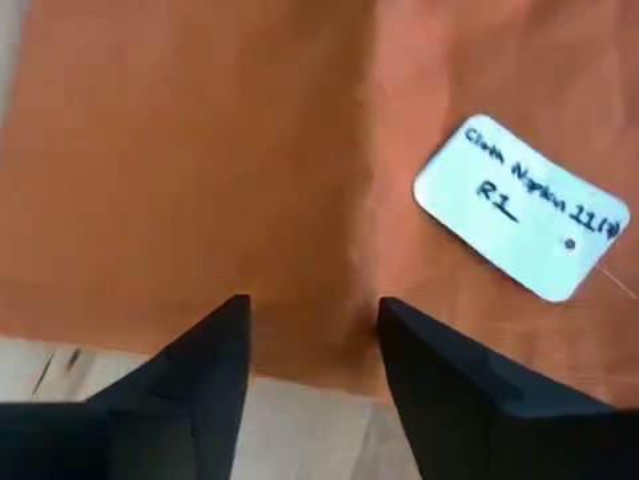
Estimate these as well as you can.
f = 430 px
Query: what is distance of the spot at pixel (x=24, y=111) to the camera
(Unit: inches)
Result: approx. 5in
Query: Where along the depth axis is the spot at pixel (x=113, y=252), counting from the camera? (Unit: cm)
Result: approx. 12cm
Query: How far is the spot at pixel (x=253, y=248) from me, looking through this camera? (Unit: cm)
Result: approx. 12cm
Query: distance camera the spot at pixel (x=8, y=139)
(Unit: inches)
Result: approx. 5in
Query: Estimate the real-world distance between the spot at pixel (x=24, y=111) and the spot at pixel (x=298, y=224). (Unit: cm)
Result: approx. 10cm
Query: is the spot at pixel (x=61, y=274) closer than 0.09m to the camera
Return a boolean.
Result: false
